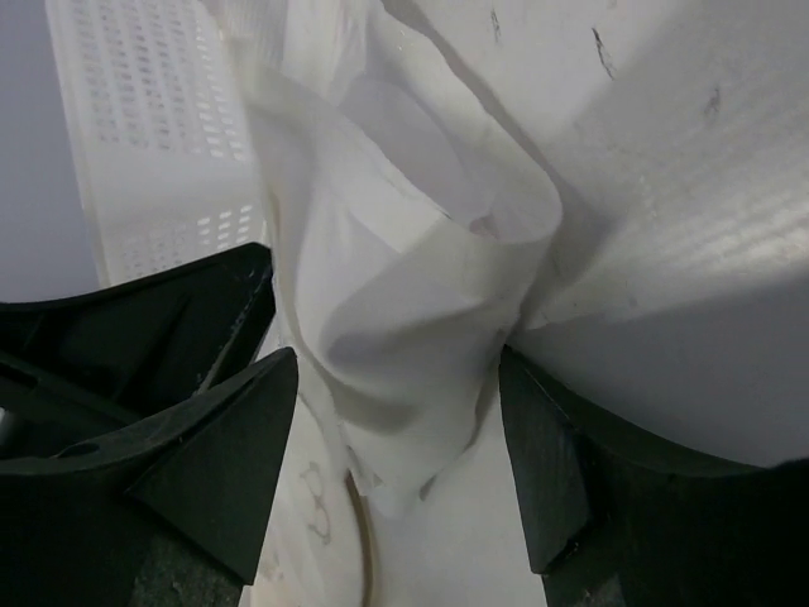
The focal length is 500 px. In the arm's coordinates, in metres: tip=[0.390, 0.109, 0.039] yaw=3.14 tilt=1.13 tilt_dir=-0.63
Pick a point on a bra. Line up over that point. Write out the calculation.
Bra: at (405, 292)
Going straight down, the gripper lands at: (396, 362)
Offset right in the picture ≈ 0.013 m
Offset up in the picture ≈ 0.026 m
Picture right, in the arm's axes = (cos(yaw), sin(yaw)) = (cos(3.14), sin(3.14)) = (-1.000, 0.002)
Picture up, in the arm's axes = (-sin(yaw), cos(yaw)) = (-0.002, -1.000)
Move = offset right · picture right + offset up · picture up = 0.013 · (-1.000, 0.002) + 0.026 · (-0.002, -1.000) = (-0.013, -0.026) m
New position = tip + move = (0.390, 0.109) + (-0.013, -0.026) = (0.377, 0.083) m
Distance to move = √((-0.013)² + (-0.026)²) = 0.029 m
Lined up already (within 0.02 m)? 0.029 ≥ 0.02, so no
